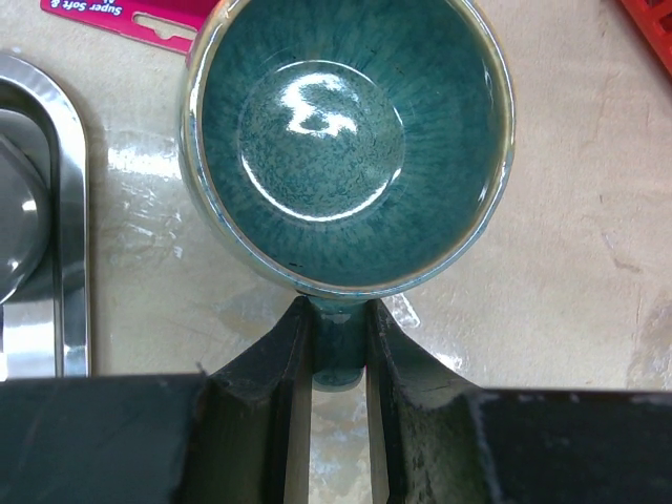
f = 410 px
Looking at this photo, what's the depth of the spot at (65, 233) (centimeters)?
about 17.4cm
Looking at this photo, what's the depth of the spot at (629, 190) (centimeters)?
about 21.9cm
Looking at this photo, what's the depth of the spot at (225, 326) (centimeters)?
about 19.8cm
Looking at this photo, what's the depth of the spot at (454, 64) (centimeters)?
about 12.9cm
